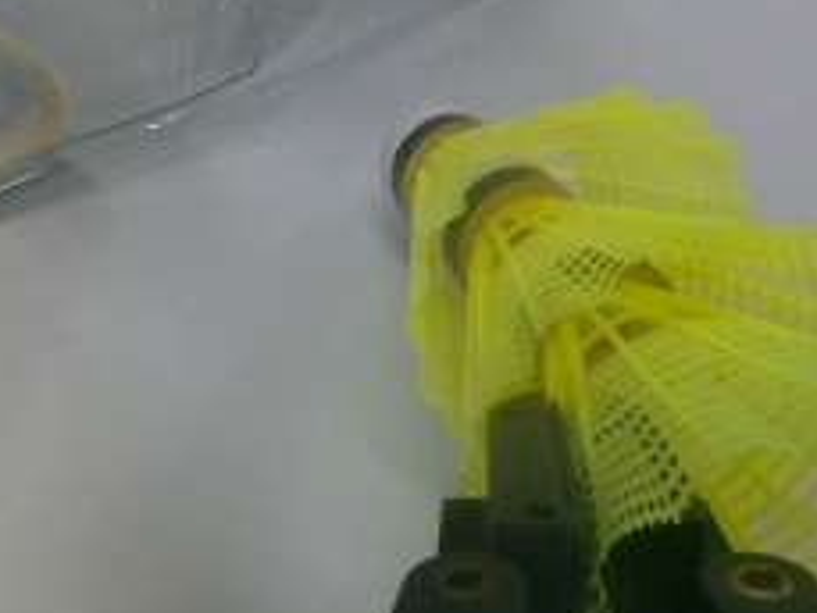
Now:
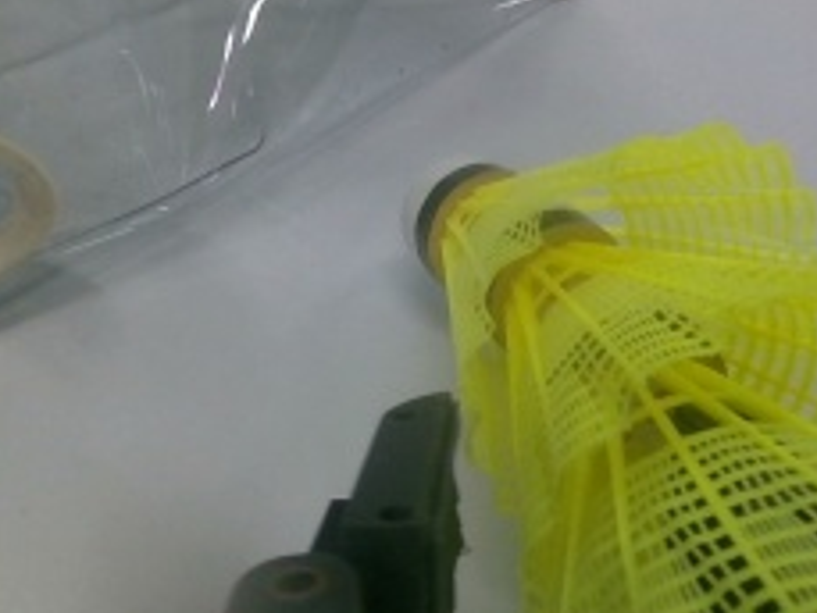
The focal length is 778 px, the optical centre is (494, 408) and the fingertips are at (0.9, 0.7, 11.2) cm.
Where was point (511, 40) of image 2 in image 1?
out of view
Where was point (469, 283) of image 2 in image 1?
[429, 230]
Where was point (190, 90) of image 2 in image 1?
[195, 13]
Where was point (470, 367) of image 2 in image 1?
[421, 308]
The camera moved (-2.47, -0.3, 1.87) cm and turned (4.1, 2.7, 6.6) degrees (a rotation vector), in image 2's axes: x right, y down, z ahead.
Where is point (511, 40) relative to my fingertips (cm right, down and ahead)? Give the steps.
Match in image 1: out of view, so can't triangulate
Estimated depth ≈ 23.7 cm
Right of the camera = (x - centre x) * depth / focal length = (511 - 494) * 23.7 / 778 = 0.5 cm
Down from the camera = (y - centre y) * depth / focal length = (40 - 408) * 23.7 / 778 = -11.2 cm
Offset = (right, down, depth) - fingertips = (0.5, -11.2, 23.7) - (0.9, 0.7, 11.2) = (-0.4, -11.9, 12.5) cm
Between the fingers? no
